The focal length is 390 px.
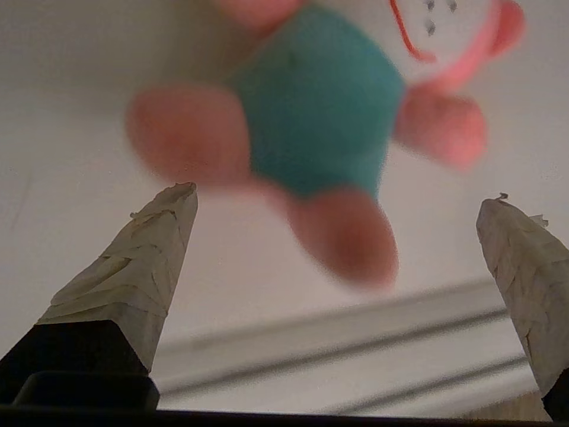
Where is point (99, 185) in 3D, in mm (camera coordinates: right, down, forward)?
(-110, -16, 234)

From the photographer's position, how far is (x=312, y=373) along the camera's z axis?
0.896 ft

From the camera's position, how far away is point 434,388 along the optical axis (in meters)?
0.299

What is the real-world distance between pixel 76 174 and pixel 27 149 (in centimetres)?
2.8

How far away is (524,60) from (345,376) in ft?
0.963

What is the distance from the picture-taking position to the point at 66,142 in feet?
0.753

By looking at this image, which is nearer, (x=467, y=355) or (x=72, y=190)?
(x=72, y=190)

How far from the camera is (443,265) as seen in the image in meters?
0.294

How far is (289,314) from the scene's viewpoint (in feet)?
0.878

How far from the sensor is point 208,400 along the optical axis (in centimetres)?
25.4

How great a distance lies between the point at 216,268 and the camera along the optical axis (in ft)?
0.824

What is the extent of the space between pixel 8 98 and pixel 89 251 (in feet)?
0.314

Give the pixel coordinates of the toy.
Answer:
[318, 101]

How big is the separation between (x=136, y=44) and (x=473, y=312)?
1.025ft

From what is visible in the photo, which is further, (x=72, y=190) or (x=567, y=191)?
(x=567, y=191)

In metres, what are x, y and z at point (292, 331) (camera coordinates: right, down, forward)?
(0.006, 0.083, 0.269)

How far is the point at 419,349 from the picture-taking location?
0.294m
